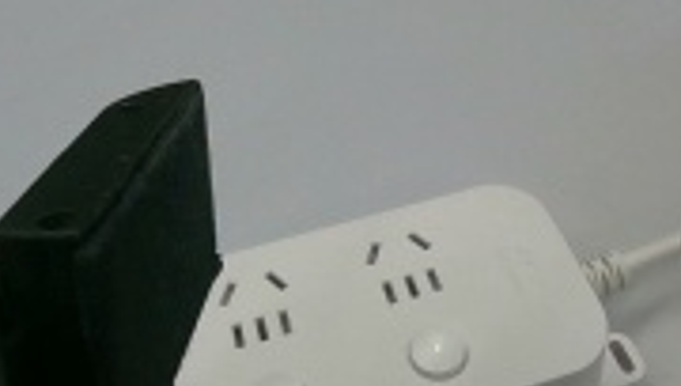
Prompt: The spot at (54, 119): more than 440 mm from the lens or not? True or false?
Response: False.

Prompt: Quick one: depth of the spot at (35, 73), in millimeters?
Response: 362 mm, roughly.

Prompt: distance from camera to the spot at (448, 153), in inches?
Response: Around 11.9 in.

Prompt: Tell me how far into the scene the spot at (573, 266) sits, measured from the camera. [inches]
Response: 8.9 in or so.

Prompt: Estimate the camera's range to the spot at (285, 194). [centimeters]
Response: Depth: 29.8 cm.

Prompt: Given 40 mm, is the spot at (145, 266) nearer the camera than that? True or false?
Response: False.

